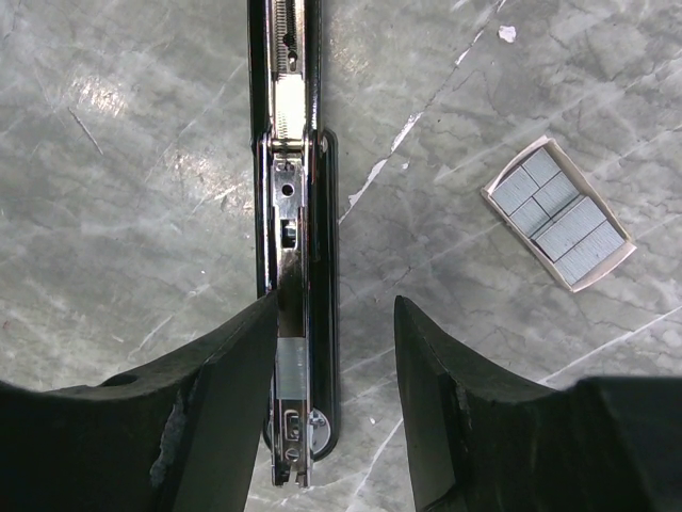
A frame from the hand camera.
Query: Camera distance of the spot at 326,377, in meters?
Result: Looks like 0.181 m.
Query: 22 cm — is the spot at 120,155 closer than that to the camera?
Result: Yep
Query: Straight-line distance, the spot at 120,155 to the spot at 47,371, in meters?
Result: Roughly 0.112 m.
